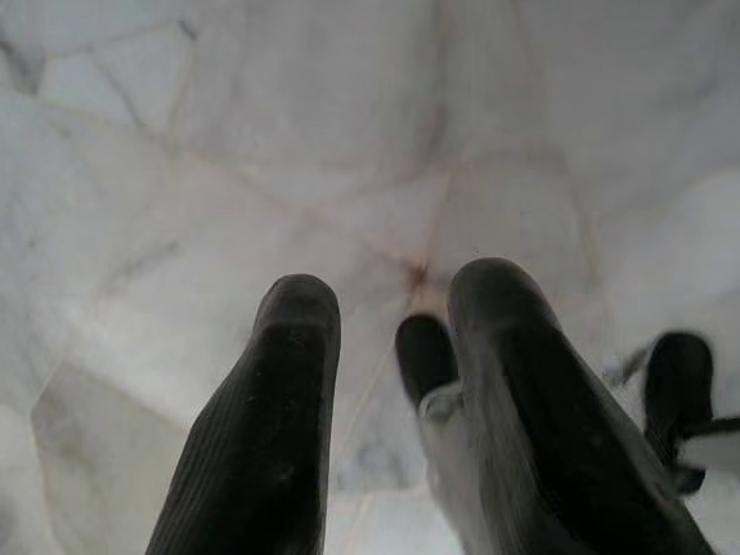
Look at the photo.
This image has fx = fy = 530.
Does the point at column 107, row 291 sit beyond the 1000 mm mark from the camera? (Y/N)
N
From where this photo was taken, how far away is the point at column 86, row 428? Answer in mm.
about 673 mm
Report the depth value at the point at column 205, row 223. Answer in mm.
about 687 mm
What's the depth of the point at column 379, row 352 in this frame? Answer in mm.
about 662 mm
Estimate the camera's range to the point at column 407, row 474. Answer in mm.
about 646 mm
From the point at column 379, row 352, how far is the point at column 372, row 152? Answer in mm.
about 258 mm
